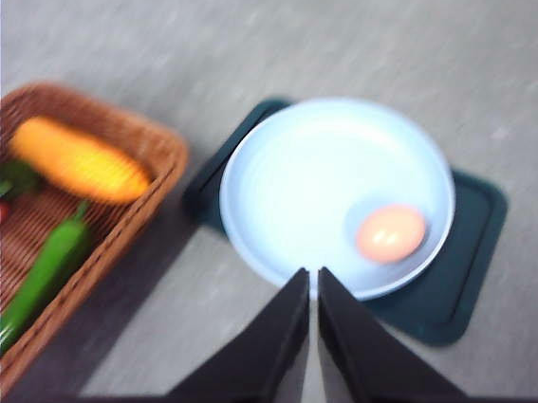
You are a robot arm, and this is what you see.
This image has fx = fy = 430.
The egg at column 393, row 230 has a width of 5.6 cm.
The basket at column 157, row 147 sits 37.4 cm from the camera.
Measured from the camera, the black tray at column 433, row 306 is 33.9 cm away.
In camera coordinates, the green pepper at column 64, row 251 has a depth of 32.6 cm.
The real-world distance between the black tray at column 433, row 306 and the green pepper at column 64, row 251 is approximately 28.6 cm.
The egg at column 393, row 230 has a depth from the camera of 33.3 cm.
